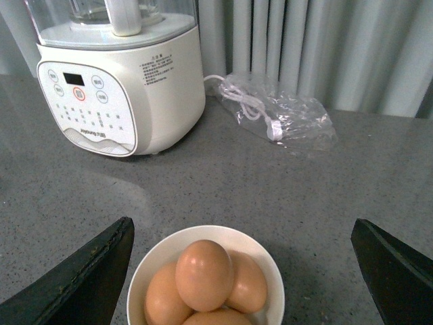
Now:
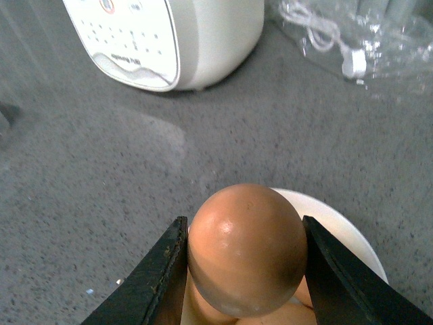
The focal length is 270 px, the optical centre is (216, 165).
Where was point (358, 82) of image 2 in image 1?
[278, 143]
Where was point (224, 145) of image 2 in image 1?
[174, 198]
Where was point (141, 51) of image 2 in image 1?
[105, 127]
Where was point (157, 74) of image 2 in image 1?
[119, 143]
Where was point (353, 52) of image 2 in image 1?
[272, 122]
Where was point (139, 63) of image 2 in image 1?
[104, 136]
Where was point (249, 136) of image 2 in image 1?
[195, 189]
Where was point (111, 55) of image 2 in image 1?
[81, 130]
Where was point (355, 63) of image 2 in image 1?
[274, 129]
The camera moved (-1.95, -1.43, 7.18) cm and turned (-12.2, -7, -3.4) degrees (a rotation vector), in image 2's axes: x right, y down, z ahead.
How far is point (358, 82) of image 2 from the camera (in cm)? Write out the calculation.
In image 1: (278, 143)
Lens distortion: small
With the camera's turn undone = (278, 143) rotated by (12.2, 7, 3.4) degrees = (320, 86)
Parallax in x = 320 − 358 = -38 px
Pixels from centre = 320 − 216 = 104 px
Depth = (focal length × move right − pixels from centre × move ahead) ÷ parallax = (270 × (-1.95) − 104 × 7.18) ÷ (-38) = (-526.5 − 746.72) ÷ (-38) = -1273.22 ÷ (-38) = 33.5 cm
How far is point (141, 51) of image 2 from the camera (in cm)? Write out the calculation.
In image 1: (105, 127)
Lens distortion: small
With the camera's turn undone = (105, 127) rotated by (12.2, 7, 3.4) degrees = (141, 63)
Parallax in y = 63 − 51 = 12 px
Pixels from centre = 63 − 165 = -102 px
Depth = (focal length × move down − pixels from centre × move ahead) ÷ parallax = (270 × (-1.43) − (-102) × 7.18) ÷ 12 = (-386.1 − (-732.36)) ÷ 12 = 346.26 ÷ 12 = 28.9 cm
